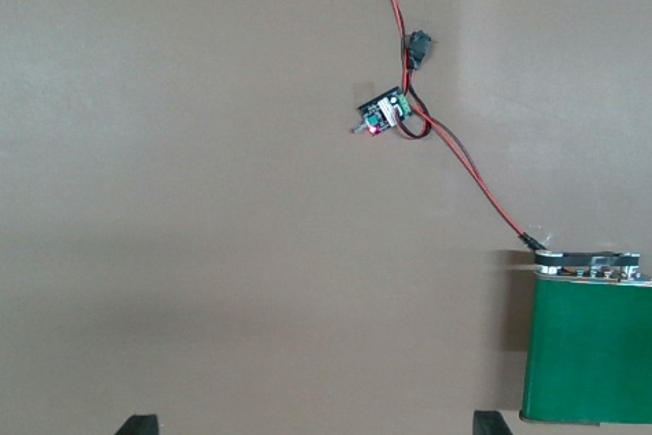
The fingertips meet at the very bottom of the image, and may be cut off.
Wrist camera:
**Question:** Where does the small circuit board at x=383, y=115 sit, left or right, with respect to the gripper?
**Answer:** right

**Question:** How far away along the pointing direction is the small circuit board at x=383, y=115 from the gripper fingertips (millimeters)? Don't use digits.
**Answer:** four hundred seventeen millimetres

